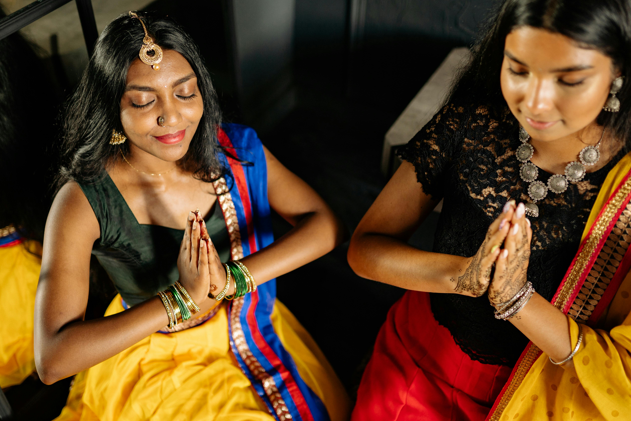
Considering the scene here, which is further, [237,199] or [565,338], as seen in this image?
[237,199]

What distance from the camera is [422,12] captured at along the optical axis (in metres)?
2.91

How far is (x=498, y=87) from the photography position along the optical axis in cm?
126

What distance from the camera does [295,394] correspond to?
1.52m

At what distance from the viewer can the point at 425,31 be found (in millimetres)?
2960

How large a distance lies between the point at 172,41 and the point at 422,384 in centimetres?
112

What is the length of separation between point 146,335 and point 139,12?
31.0 inches

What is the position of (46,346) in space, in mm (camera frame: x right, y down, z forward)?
(-618, 313, 1218)

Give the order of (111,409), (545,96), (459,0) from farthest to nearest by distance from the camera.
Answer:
1. (459,0)
2. (111,409)
3. (545,96)

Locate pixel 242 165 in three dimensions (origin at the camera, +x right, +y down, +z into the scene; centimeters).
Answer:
(-22, -13, 156)

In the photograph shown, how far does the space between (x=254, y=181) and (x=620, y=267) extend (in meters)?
0.98

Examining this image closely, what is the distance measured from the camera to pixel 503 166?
1.29 metres

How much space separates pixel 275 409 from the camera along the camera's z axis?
1.49 m

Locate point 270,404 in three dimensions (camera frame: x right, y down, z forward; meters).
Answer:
(-0.13, 0.55, 1.50)

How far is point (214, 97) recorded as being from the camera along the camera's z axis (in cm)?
146

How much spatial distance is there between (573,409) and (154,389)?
107 cm

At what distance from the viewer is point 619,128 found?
114 centimetres

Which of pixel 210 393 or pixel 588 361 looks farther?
pixel 210 393

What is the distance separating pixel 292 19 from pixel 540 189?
2.50 metres

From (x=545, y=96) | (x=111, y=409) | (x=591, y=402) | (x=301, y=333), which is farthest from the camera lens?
(x=301, y=333)

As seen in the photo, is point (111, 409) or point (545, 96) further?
point (111, 409)

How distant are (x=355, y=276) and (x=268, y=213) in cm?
103

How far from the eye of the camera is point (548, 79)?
981 millimetres
